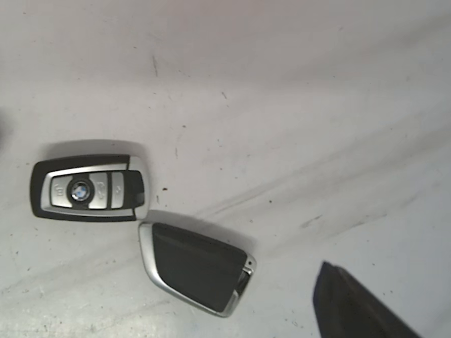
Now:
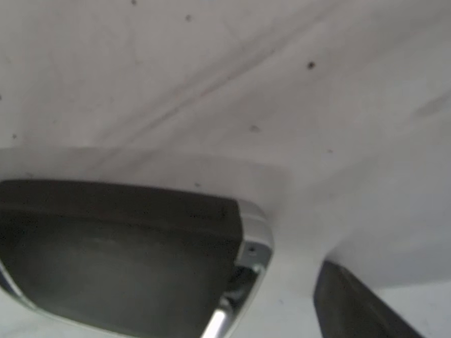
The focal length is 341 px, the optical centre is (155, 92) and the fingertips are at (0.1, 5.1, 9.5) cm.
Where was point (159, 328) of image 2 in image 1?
[208, 303]
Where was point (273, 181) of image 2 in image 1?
[256, 245]
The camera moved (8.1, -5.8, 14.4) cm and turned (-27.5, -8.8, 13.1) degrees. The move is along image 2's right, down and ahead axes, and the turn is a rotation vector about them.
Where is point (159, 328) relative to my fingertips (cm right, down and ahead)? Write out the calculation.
Match in image 1: (208, 303)
Lens distortion: small
With the camera's turn undone = (208, 303) rotated by (27.5, 8.8, -13.1) degrees = (277, 102)
Parallax in y = 102 - 328 = -226 px
Pixels from centre = 102 - 92 = 10 px
Depth = (focal length · move down - pixels from centre · move ahead) / parallax = (341 · (-5.8) - 10 · 14.4) / (-226) = (-1977.8 - 144) / (-226) = -2121.8 / (-226) = 9.4 cm
Right of the camera ≈ 0.1 cm
Down from the camera ≈ 6.1 cm
Offset = (right, down, depth) - fingertips = (0.1, 6.1, 9.4) - (0.1, 5.1, 9.5) = (0.0, 1.0, -0.1) cm
Between the fingers? yes
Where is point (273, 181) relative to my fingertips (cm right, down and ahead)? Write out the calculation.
Match in image 1: (256, 245)
Lens distortion: small, but non-square pixels can throw off triangulation
Depth ≈ 8.5 cm
Right of the camera = (x - centre x) · depth / focal length = (273 - 155) · 8.5 / 341 = 2.9 cm
Down from the camera = (y - centre y) · depth / focal length = (181 - 92) · 8.5 / 341 = 2.2 cm
Offset = (right, down, depth) - fingertips = (2.9, 2.2, 8.5) - (0.1, 5.1, 9.5) = (2.8, -2.9, -1.0) cm
Between the fingers? no
